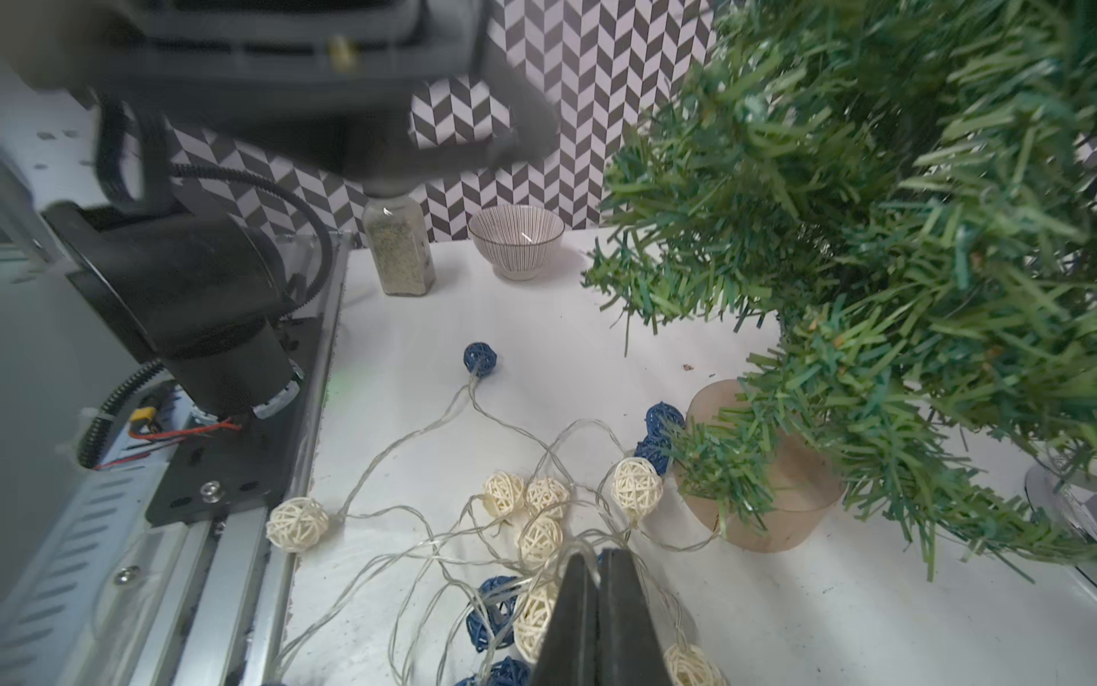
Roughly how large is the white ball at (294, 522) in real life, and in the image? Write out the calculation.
Physical size ≈ 3.1 cm
Edge pixels: (280, 503), (312, 545)
Apparent size = √((312 - 280)² + (545 - 503)²) = 53 px
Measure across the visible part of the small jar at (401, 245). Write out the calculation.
Physical size ≈ 6.0 cm
Edge pixels: (371, 251), (427, 240)
Apparent size = √((427 - 371)² + (251 - 240)²) = 57 px
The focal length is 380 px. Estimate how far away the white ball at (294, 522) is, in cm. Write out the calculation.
Distance = focal length × physical size / apparent size = 380 × 3.1 / 53 = 22.2 cm
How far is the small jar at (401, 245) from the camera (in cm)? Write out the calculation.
Distance = focal length × physical size / apparent size = 380 × 6.0 / 57 = 40.0 cm
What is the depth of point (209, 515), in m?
0.23
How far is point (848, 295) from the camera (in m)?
0.14
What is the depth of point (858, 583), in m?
0.25
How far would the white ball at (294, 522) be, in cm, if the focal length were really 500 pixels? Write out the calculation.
Distance = focal length × physical size / apparent size = 500 × 3.1 / 53 = 29.2 cm
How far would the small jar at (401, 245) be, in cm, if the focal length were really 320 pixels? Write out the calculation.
Distance = focal length × physical size / apparent size = 320 × 6.0 / 57 = 33.7 cm
